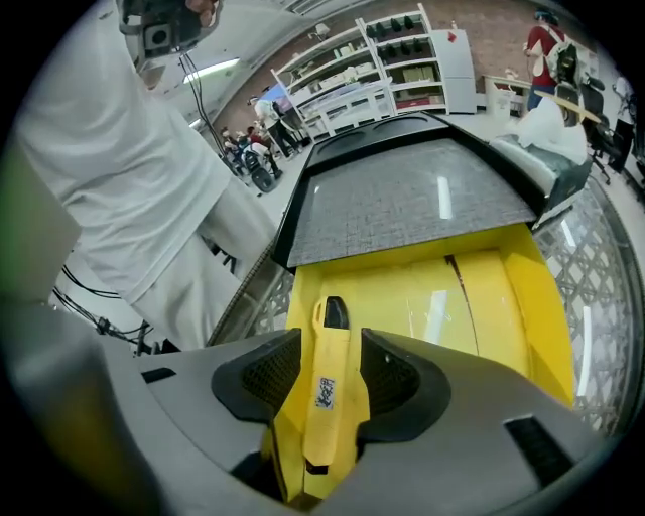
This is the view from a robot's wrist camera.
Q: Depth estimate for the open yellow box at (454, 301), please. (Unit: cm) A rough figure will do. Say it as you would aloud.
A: Eleven centimetres.
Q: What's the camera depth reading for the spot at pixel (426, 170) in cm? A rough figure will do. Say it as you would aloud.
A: Twelve centimetres.
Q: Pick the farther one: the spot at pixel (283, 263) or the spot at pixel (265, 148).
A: The spot at pixel (265, 148).
